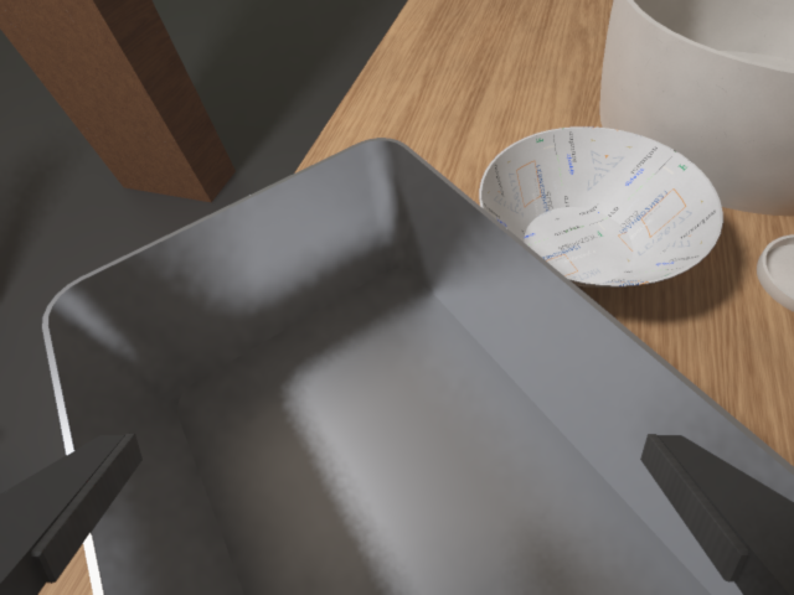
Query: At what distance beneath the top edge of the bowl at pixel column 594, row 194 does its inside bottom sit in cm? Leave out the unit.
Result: 4.0
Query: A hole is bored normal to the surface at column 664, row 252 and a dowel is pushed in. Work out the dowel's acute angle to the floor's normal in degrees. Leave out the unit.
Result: 53
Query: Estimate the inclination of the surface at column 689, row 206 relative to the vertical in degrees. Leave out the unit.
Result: 35
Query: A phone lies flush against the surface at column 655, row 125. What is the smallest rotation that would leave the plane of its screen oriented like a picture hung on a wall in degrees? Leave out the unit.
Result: 8
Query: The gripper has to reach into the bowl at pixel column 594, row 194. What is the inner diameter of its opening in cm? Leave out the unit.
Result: 12.3
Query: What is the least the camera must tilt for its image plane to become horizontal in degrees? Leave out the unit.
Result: 36
